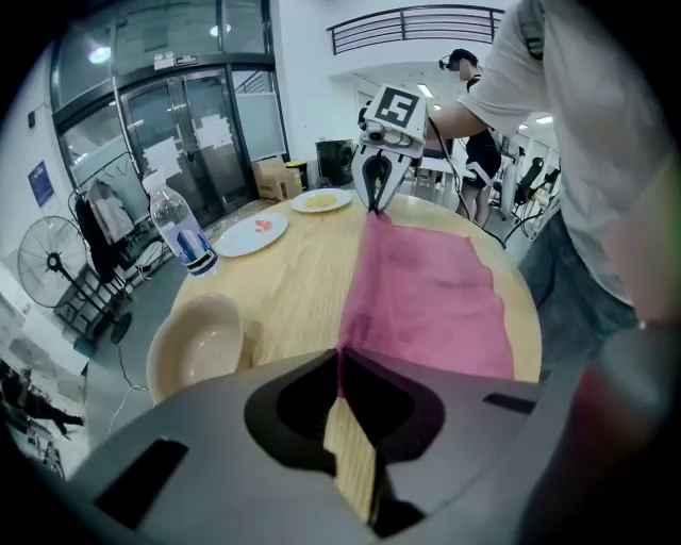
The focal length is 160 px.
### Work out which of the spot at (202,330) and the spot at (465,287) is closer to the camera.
spot at (202,330)

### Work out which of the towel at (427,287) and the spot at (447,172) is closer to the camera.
towel at (427,287)

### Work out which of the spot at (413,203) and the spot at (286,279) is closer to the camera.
spot at (286,279)

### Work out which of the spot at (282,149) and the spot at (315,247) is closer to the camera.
spot at (315,247)

